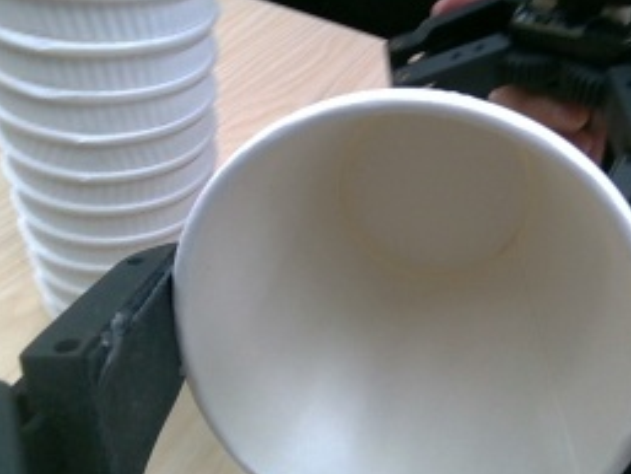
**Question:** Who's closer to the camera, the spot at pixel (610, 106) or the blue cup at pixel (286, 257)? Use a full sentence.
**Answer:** No blue cup in view, so I can't say.

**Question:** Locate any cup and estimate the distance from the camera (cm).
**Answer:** (423, 313), 12.6 cm

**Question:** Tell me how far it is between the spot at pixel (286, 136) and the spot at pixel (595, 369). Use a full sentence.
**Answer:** The segment joining the spot at pixel (286, 136) and the spot at pixel (595, 369) has a length of 6.1 cm.

